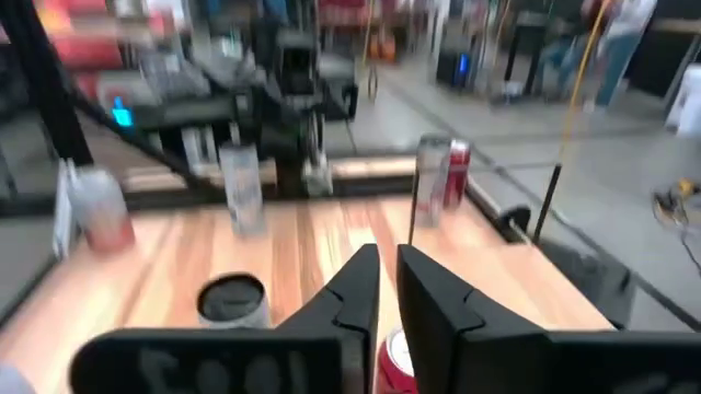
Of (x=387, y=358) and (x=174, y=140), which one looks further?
(x=174, y=140)

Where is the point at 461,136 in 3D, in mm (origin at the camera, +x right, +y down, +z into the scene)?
(1014, -591, 3363)

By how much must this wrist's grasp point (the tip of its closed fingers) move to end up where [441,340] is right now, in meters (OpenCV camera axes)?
(0.006, 0.008, -0.044)

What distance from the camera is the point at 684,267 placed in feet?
6.19

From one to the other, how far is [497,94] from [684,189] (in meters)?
2.24

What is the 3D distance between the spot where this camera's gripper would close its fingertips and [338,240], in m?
0.51

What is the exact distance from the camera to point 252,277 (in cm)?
30.6

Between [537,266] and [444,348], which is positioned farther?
[537,266]

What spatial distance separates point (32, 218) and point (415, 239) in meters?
0.69

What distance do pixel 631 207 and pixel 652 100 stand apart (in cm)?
341.6

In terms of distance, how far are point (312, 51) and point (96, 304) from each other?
45.6 centimetres

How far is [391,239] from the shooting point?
0.62 meters

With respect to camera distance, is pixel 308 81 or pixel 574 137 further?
pixel 574 137

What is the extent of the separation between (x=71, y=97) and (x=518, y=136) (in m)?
3.54

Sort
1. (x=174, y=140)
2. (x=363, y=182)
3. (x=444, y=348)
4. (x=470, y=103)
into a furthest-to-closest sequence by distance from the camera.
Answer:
(x=470, y=103)
(x=174, y=140)
(x=363, y=182)
(x=444, y=348)

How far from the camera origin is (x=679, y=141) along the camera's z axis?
3490mm

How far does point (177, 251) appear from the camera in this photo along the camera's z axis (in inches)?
22.54

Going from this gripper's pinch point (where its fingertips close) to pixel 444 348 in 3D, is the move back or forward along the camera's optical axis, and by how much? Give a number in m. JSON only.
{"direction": "back", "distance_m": 0.045}

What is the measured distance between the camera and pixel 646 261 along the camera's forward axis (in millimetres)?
1935

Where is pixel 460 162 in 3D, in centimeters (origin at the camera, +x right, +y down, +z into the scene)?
(20.0, -6.8, 67.1)

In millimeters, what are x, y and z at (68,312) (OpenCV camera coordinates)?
(-374, 149, 459)

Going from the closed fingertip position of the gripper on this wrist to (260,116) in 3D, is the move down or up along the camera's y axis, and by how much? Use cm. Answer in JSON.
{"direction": "up", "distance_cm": 12.9}

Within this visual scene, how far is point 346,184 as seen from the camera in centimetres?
76.1

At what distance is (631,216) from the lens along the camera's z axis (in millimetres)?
2304

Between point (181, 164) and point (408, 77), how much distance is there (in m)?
4.85

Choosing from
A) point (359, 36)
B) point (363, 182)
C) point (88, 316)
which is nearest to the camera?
point (88, 316)

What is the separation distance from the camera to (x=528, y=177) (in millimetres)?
2704
